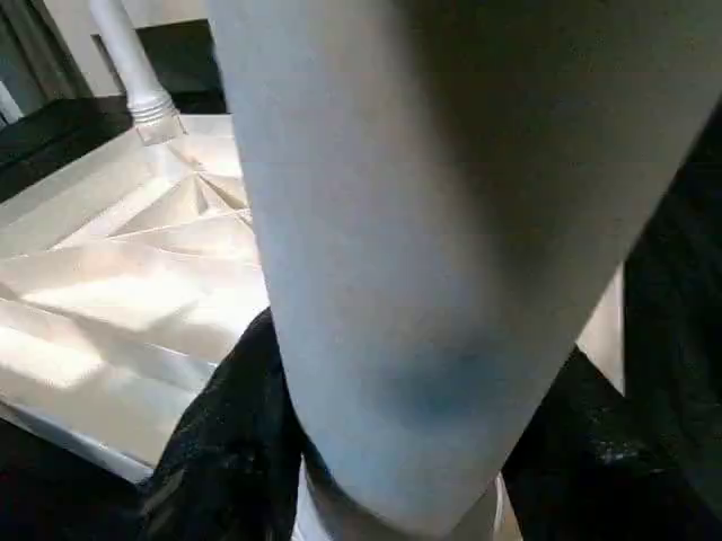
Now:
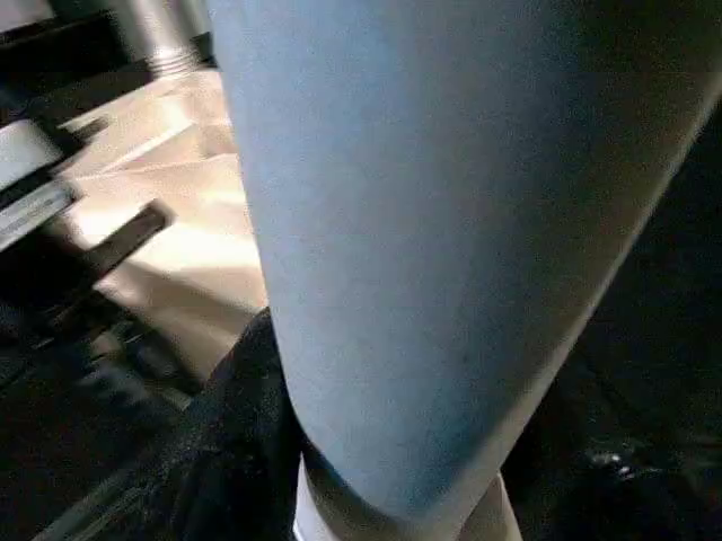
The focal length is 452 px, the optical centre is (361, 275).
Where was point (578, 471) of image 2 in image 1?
on the gripper
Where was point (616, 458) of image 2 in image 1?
on the gripper
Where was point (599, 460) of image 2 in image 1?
on the gripper
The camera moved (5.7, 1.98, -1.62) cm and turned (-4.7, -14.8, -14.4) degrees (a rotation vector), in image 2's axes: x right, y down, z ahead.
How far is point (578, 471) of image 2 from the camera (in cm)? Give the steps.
Match in image 1: it moves with the camera, so can't triangulate
Depth by eye ~ 6.7 cm
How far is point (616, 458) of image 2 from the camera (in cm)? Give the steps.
Match in image 1: it moves with the camera, so can't triangulate
Depth by eye ~ 6.3 cm
